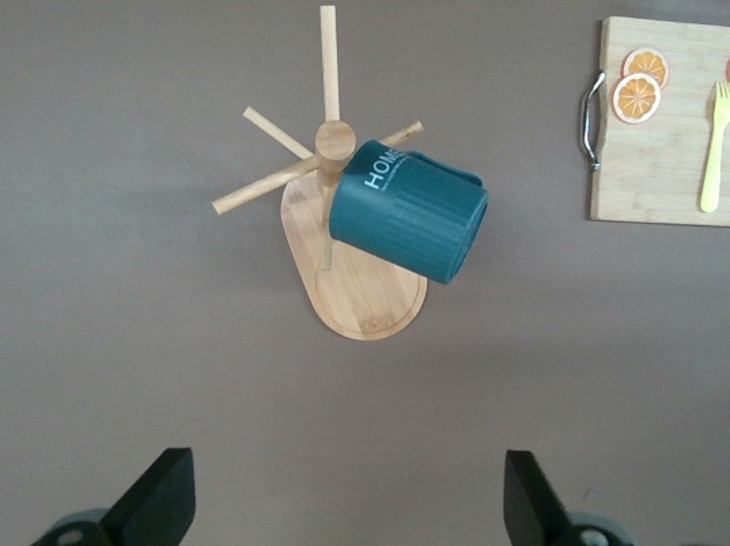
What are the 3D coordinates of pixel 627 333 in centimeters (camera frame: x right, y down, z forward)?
(33.3, 7.7, 65.3)

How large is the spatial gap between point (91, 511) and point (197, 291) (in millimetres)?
284

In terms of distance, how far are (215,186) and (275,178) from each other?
0.878 feet

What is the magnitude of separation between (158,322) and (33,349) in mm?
138

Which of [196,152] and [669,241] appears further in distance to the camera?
[669,241]

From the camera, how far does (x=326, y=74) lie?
342 mm

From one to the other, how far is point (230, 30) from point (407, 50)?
7.80 inches

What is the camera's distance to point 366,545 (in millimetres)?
641

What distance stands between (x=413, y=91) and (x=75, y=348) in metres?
0.481

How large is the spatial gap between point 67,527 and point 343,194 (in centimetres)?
28.6

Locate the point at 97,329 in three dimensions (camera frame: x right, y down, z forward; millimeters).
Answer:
(-299, 63, 595)

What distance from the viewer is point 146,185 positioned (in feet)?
1.938

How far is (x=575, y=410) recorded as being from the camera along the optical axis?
653 millimetres

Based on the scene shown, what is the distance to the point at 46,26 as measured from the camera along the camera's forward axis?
57.1 cm

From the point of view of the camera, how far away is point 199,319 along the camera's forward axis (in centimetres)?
60.5

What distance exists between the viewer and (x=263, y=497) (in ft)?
2.052

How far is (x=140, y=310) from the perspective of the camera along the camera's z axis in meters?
0.598

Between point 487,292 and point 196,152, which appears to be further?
point 487,292

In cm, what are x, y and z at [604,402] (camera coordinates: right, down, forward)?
(30.5, 16.6, 65.6)

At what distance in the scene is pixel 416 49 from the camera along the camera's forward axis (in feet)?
1.994

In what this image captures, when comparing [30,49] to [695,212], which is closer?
[30,49]
